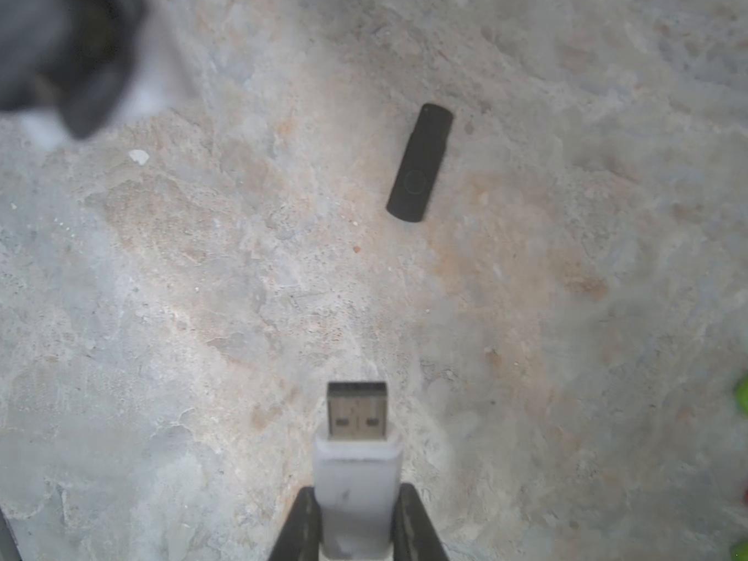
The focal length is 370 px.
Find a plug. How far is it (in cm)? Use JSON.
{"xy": [359, 413], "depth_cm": 8.5}
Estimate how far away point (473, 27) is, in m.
0.19
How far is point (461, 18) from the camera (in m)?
0.19
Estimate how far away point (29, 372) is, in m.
0.19
